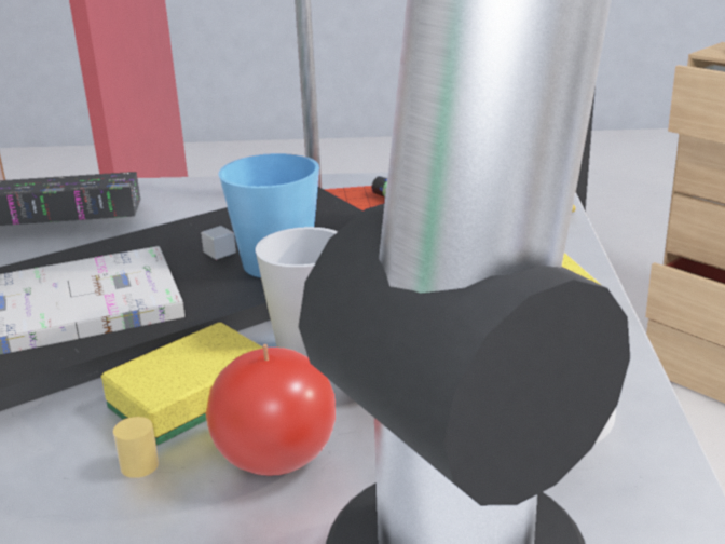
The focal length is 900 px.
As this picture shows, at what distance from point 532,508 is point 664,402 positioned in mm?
236

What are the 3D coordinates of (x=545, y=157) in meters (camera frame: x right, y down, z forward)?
(0.070, -0.044, 0.347)

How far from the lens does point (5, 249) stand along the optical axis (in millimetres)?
910

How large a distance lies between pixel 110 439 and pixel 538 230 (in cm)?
37.7

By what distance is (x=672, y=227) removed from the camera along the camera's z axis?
7.002 ft

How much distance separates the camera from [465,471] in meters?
0.36

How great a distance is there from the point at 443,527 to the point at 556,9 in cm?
23.2

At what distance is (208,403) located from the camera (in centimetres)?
56.0

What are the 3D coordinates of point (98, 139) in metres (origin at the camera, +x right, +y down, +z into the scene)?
(-0.538, -0.269, 1.839)

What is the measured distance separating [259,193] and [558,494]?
0.34 m

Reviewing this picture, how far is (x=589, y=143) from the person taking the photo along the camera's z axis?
275.7 cm

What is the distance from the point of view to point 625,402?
635mm

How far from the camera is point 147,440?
573 mm

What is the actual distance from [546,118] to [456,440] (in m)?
0.13

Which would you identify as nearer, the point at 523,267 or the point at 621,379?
the point at 523,267

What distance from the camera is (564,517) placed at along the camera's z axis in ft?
1.58

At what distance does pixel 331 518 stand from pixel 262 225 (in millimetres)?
295

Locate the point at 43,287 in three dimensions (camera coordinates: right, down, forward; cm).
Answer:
(-26.7, 1.3, 75.6)

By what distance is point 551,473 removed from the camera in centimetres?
39.5
